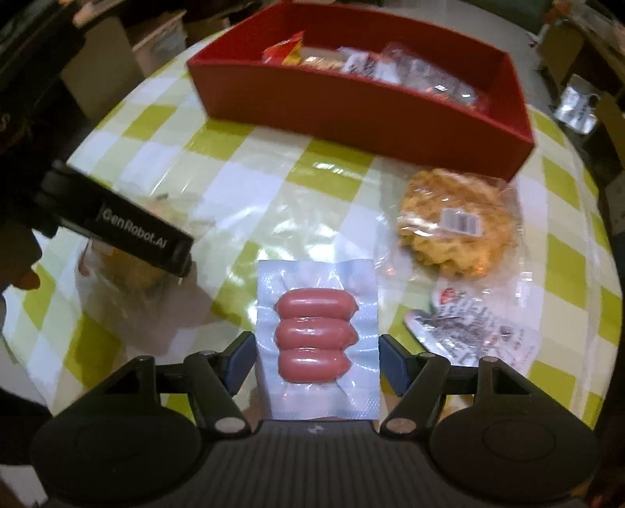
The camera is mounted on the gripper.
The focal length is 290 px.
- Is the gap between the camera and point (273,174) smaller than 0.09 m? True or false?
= false
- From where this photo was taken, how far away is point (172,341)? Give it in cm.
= 18
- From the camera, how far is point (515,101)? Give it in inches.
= 7
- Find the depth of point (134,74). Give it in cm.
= 30
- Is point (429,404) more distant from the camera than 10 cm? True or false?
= false
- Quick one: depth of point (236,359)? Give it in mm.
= 112
